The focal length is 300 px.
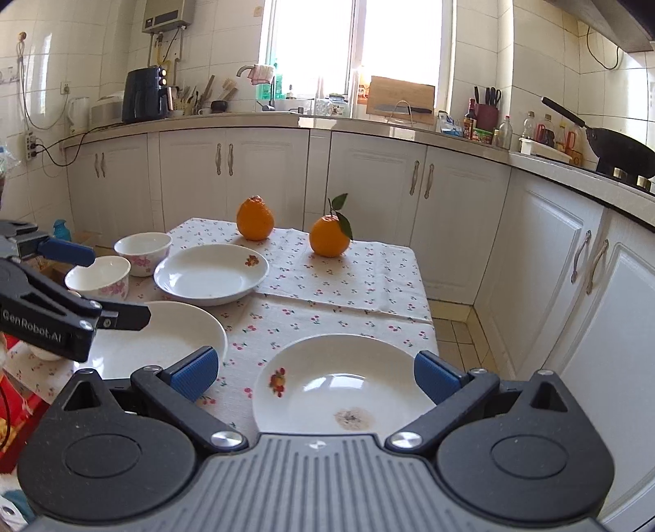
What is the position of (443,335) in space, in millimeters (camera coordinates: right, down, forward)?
(562, 244, 1269)

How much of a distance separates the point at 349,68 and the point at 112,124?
139.1cm

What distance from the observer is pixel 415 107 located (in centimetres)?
133.6

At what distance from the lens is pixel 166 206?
1.392 metres

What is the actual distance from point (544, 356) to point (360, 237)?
34.34 inches

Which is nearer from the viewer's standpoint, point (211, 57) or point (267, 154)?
point (267, 154)

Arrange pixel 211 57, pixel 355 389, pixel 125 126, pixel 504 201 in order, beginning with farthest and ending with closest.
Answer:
pixel 211 57 → pixel 125 126 → pixel 504 201 → pixel 355 389

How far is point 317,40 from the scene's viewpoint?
1.385m

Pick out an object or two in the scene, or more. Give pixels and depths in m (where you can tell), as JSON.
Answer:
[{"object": "stained plate", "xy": [344, 385], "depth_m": 0.311}, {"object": "back bowl", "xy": [143, 250]}, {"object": "table", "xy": [348, 278], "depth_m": 0.537}]

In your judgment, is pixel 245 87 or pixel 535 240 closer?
pixel 535 240

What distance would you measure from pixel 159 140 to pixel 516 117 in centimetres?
171.6

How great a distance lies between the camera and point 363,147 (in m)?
1.110

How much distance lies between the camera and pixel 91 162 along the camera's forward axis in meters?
1.330

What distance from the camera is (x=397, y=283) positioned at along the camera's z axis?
0.538 metres

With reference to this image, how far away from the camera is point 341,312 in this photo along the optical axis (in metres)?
0.445

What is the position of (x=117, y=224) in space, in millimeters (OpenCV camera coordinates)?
(-1184, -336, 1507)

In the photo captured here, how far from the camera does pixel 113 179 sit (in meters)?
1.366

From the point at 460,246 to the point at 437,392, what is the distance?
1.260 meters
